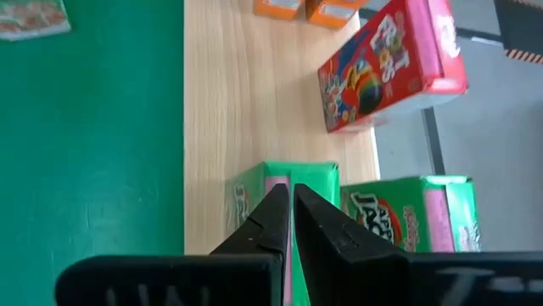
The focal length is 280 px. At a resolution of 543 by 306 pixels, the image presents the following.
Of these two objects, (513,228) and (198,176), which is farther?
(513,228)

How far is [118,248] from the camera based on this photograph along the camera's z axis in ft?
0.81

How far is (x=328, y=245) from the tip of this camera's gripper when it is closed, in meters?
0.05

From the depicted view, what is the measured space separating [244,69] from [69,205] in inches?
7.89

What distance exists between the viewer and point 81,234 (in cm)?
24.0

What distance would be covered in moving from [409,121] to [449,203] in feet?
4.80

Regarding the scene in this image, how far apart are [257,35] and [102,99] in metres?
0.17

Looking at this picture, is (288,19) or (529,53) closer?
(288,19)

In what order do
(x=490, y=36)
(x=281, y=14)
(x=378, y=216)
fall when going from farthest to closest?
(x=490, y=36) > (x=281, y=14) > (x=378, y=216)

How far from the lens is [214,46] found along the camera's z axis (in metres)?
0.26

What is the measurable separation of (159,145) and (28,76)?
13.1cm

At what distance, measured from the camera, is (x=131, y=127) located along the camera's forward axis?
0.27m

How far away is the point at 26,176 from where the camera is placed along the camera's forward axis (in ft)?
0.77

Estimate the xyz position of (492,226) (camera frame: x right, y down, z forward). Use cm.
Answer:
(122.2, 41.3, 149.6)

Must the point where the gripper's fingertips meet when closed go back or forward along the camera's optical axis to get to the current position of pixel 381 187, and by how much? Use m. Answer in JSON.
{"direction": "forward", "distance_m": 0.085}

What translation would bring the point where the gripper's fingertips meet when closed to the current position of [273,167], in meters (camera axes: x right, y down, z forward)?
(-0.009, -0.011, 0.019)

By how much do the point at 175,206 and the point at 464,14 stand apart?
2.23m

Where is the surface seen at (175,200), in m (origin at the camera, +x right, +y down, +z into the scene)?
(-0.092, 0.048, 0.269)

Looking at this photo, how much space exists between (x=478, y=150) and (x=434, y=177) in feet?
5.88

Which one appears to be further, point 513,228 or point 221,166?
point 513,228

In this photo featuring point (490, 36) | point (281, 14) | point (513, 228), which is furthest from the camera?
point (490, 36)

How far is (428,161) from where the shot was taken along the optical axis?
1446 mm

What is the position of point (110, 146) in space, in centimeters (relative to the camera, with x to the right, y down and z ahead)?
(-15.1, -0.4, 26.0)

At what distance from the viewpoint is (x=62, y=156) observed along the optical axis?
24.7 cm

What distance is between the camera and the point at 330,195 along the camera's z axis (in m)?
0.13

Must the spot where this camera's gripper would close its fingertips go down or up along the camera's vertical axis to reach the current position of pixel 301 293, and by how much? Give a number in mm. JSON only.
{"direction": "down", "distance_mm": 41}

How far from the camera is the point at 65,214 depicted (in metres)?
0.24
